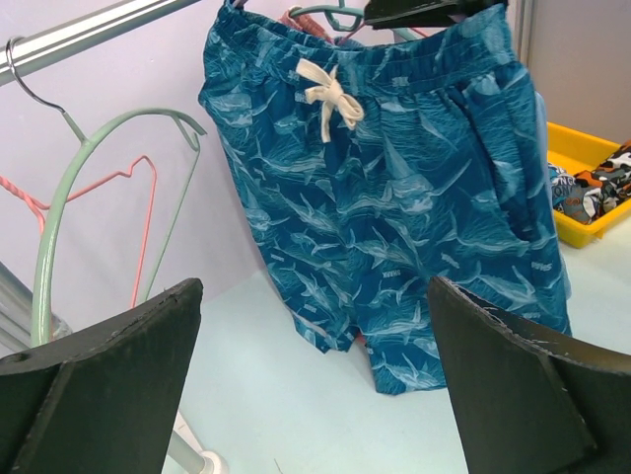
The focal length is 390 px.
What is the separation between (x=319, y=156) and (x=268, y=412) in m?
0.408

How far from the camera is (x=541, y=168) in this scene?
0.304 meters

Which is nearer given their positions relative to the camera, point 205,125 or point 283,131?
point 283,131

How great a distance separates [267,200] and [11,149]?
1.172ft

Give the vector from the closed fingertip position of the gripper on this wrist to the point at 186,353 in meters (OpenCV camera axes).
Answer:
(-0.044, 0.021, -0.017)

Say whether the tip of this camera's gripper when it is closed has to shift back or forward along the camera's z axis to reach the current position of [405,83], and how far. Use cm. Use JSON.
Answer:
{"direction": "forward", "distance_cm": 17.8}

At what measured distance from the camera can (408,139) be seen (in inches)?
13.76

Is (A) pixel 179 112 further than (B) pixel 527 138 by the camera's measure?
Yes

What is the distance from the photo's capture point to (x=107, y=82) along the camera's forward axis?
0.542 meters

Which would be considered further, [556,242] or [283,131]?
[283,131]

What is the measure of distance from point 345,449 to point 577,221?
0.536 metres

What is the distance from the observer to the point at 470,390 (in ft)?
0.354

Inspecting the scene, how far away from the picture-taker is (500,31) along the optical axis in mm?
271

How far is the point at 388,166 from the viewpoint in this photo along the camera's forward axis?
379 millimetres

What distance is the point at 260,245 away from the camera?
25.58 inches

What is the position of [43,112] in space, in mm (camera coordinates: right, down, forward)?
(-378, -176, 524)

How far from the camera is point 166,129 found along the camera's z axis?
2.007ft

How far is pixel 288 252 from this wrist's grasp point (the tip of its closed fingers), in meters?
0.486

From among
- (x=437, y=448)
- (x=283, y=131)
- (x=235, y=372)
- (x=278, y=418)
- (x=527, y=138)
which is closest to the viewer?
(x=527, y=138)

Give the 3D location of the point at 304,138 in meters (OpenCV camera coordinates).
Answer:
(-0.018, -0.122, 0.464)

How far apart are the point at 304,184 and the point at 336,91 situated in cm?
15.6

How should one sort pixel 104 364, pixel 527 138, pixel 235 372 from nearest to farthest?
pixel 104 364
pixel 527 138
pixel 235 372

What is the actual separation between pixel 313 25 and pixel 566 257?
569mm

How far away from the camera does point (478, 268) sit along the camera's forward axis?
395mm

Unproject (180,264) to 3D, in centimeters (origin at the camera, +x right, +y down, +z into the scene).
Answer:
(-27.0, 4.7, 75.2)

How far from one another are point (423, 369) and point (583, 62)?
742mm

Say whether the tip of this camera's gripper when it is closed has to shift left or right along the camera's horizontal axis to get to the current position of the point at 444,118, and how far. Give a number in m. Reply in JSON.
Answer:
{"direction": "right", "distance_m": 0.107}
